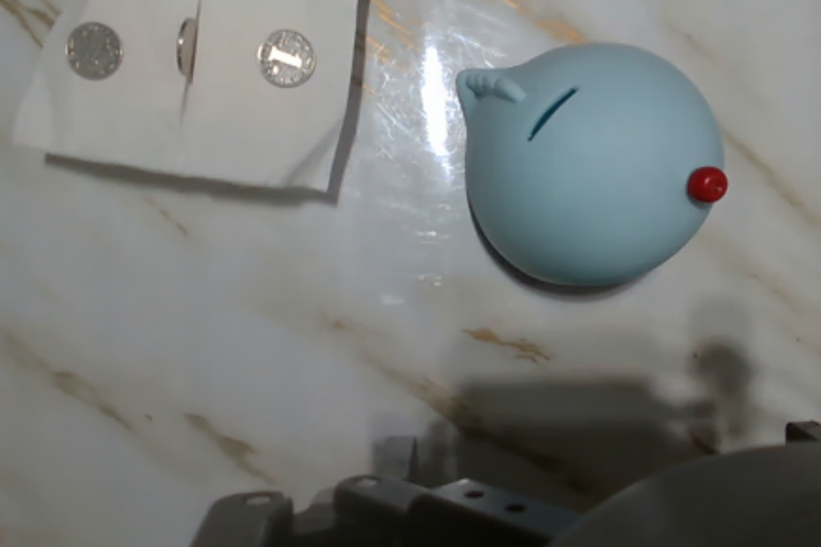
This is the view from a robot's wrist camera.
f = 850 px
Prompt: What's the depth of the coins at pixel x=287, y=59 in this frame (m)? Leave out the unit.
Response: 0.376

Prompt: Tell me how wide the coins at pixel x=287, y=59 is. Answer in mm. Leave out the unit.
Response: 25

